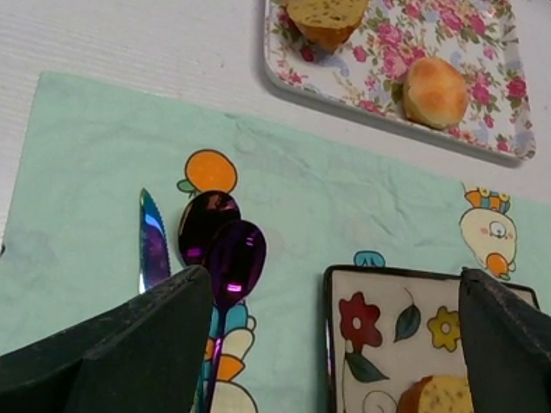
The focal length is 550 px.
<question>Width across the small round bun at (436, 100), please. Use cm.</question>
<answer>That'd be about 5.6 centimeters.</answer>
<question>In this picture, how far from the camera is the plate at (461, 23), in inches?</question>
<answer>Somewhere near 22.8 inches.</answer>
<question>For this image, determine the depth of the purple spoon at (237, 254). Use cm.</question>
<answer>Estimated at 33.6 centimeters.</answer>
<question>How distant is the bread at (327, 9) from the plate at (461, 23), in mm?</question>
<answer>Roughly 207 millimeters in a straight line.</answer>
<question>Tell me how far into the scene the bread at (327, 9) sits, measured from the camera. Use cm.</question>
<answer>Its depth is about 42.9 centimeters.</answer>
